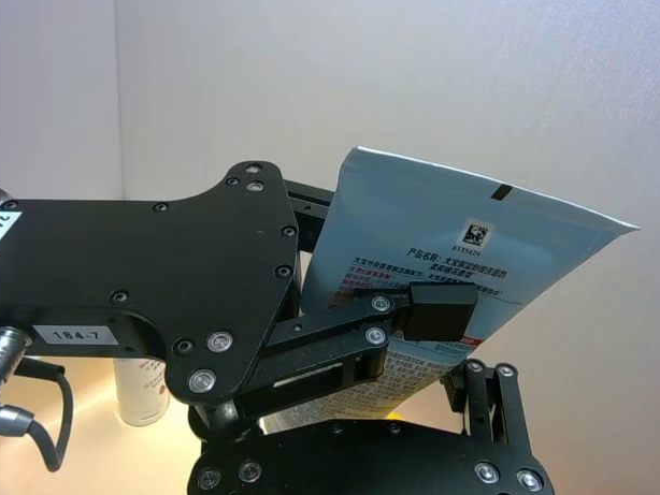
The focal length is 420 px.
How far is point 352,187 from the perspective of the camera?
0.353 ft

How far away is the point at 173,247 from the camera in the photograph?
118mm

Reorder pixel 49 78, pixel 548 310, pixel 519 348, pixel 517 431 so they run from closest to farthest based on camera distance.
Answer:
pixel 517 431, pixel 548 310, pixel 519 348, pixel 49 78

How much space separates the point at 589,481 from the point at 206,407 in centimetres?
41.4

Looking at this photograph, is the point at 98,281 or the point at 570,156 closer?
the point at 98,281

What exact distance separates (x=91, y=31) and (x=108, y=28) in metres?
0.02

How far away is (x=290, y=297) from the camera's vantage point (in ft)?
0.42

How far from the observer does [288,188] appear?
0.491ft

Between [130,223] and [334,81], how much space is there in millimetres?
333

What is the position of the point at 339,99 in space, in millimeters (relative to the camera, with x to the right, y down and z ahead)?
(9, -146, 416)

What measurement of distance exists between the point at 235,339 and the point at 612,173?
0.969 ft

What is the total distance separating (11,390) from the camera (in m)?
0.41

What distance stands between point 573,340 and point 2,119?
2.188ft

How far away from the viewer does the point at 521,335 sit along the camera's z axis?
370 millimetres

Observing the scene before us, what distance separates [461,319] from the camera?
0.397 feet

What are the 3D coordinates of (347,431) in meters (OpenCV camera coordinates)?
(0.005, 0.050, 0.115)

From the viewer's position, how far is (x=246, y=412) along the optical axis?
107 mm

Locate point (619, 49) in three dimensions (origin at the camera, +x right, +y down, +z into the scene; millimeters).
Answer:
(184, -126, 266)

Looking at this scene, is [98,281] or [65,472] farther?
[65,472]

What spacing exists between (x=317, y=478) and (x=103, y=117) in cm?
66.7

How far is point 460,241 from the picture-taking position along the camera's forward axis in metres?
0.11

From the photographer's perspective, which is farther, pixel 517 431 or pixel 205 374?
pixel 517 431

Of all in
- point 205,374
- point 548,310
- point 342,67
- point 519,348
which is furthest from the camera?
point 342,67
